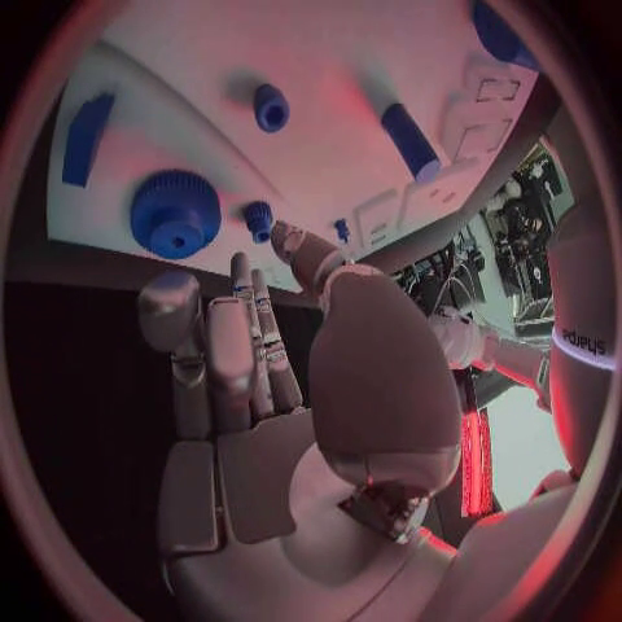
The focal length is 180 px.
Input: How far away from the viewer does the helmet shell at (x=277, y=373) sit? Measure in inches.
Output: not in this picture
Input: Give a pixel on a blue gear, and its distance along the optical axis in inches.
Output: (x=175, y=213), 3 inches
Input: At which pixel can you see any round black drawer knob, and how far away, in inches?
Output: round black drawer knob not found
